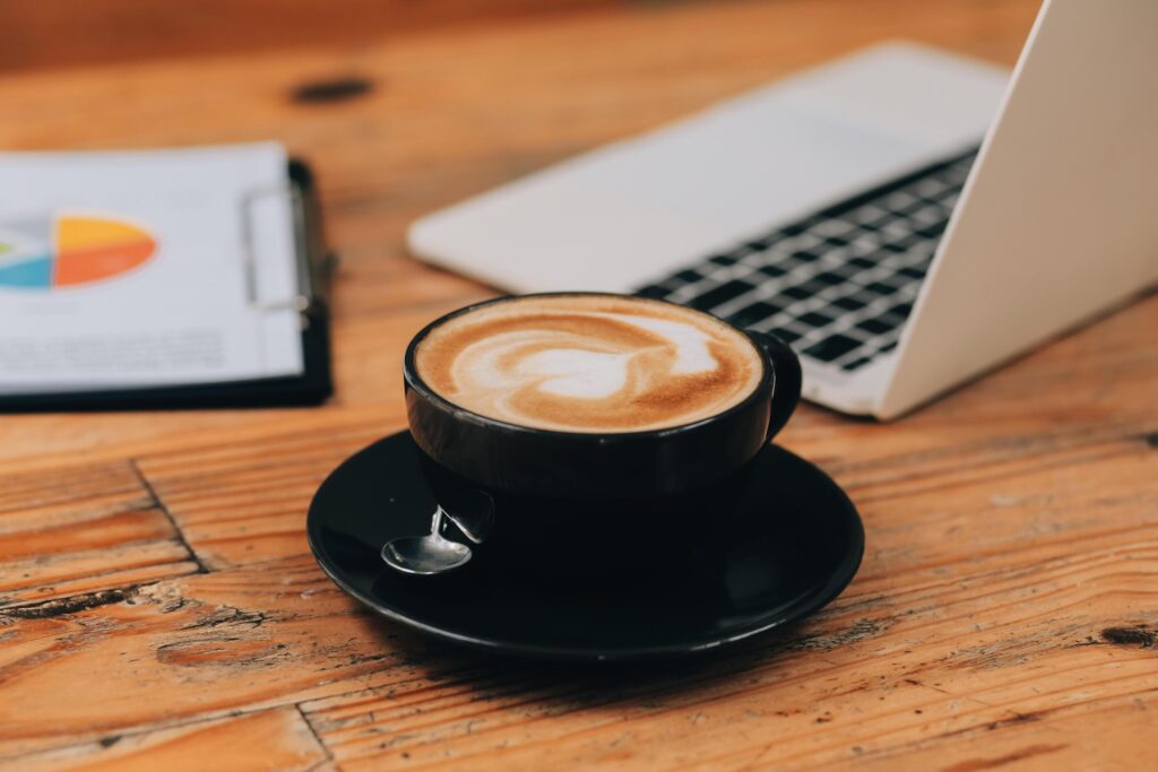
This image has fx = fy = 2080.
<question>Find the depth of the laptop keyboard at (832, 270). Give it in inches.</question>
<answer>33.6</answer>
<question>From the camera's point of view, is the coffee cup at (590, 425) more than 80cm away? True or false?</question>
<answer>false</answer>
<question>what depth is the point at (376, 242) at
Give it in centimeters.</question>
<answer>92.2</answer>
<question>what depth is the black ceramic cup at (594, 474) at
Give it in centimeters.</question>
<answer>57.0</answer>
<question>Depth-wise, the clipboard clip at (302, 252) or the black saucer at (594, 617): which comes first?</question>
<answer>black saucer</answer>
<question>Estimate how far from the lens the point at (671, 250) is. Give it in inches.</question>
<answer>34.5</answer>
